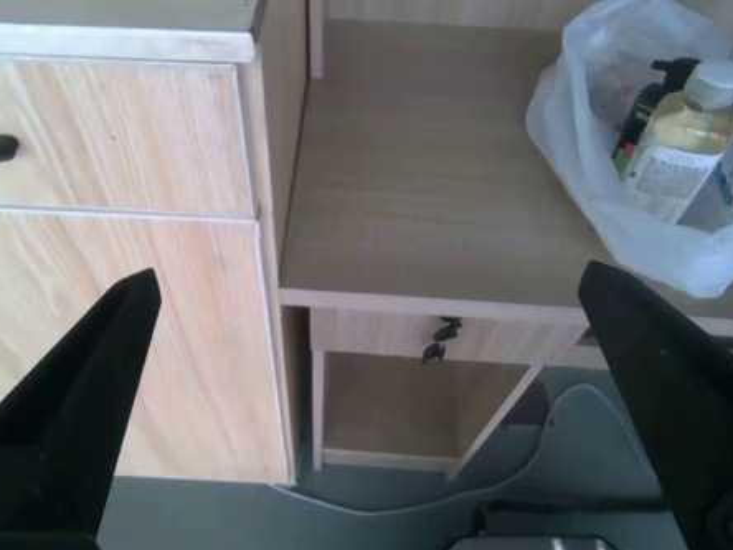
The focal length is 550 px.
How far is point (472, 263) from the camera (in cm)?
53.8
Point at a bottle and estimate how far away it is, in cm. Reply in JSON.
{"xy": [689, 132], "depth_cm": 44.7}
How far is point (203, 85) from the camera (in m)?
0.322
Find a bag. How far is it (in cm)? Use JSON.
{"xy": [697, 255], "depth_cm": 42.0}
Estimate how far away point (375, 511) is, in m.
1.091
